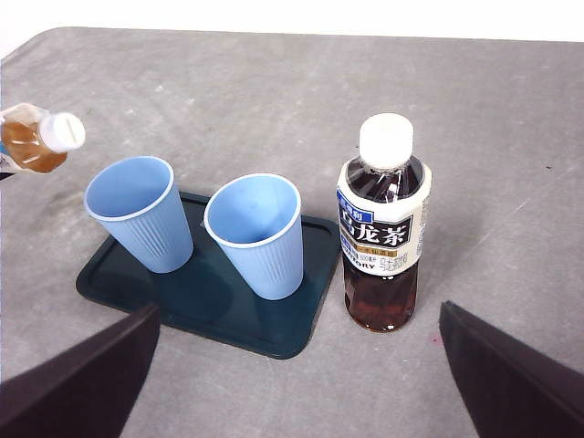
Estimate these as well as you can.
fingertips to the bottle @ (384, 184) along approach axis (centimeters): 13.3
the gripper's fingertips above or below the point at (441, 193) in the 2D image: below
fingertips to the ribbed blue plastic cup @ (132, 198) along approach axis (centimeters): 29.5
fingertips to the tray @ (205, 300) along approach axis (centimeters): 25.2
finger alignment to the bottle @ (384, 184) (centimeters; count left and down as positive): (-5.0, -0.1)
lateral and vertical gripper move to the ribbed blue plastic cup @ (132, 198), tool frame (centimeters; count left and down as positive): (17.0, 6.2)
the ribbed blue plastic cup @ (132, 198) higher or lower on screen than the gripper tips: higher
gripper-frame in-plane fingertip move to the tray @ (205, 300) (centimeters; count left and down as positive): (9.5, 15.6)
